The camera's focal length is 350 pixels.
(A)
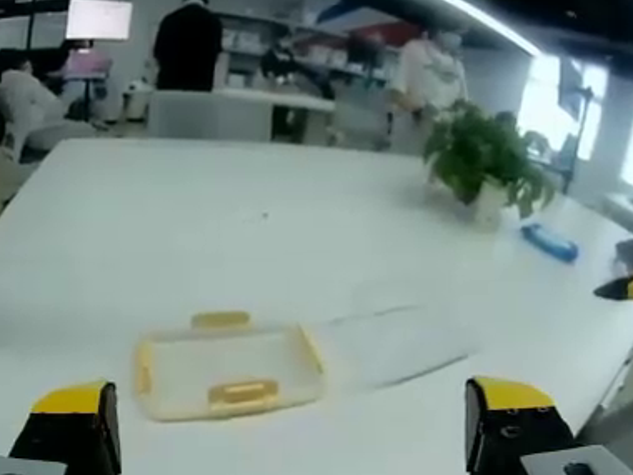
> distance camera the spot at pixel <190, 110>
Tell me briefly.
It's roughly 1055 mm from the lens.
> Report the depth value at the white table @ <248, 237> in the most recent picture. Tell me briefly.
That's 580 mm.
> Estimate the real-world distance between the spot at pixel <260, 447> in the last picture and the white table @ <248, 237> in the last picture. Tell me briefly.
Around 376 mm.
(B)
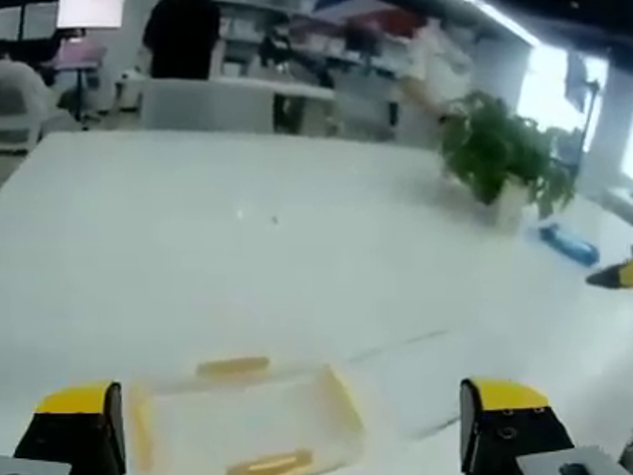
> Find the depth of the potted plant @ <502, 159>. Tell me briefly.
That's 704 mm.
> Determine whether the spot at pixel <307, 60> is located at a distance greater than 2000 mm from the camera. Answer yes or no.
Yes.
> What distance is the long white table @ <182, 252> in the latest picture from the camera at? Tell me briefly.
Its depth is about 451 mm.
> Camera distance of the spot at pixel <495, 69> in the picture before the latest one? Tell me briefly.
Approximately 4736 mm.
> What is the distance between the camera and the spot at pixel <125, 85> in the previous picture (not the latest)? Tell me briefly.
The depth is 3477 mm.
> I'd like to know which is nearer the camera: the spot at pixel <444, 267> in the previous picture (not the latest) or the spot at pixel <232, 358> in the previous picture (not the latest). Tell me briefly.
The spot at pixel <232, 358> in the previous picture (not the latest) is closest.
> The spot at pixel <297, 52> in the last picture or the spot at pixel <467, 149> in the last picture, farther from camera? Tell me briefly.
The spot at pixel <297, 52> in the last picture is farther.
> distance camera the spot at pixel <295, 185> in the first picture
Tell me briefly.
Its depth is about 869 mm.
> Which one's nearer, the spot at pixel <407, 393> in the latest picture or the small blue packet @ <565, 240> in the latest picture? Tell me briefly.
The spot at pixel <407, 393> in the latest picture is closer.
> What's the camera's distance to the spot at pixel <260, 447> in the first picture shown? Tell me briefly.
Maybe 255 mm.
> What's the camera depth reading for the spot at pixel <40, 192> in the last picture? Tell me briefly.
About 508 mm.
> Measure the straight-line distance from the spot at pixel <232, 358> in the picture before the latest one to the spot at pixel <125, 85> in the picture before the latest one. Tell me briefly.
Close to 4264 mm.
